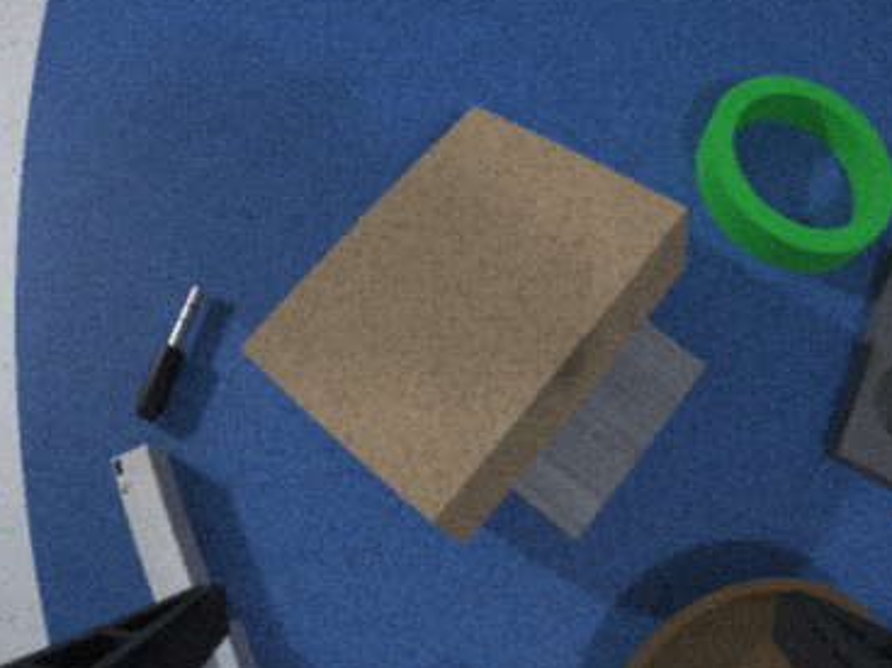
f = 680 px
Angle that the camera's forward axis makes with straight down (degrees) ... 18 degrees
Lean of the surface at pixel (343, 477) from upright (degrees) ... 90 degrees
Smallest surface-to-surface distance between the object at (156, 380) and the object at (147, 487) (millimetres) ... 12 mm
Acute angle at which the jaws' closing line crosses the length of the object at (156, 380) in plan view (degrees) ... 72 degrees
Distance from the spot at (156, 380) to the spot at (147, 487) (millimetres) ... 47 mm
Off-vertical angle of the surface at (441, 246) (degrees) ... 75 degrees
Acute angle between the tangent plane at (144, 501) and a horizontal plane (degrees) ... 0 degrees
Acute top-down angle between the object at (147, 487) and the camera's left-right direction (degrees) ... 67 degrees
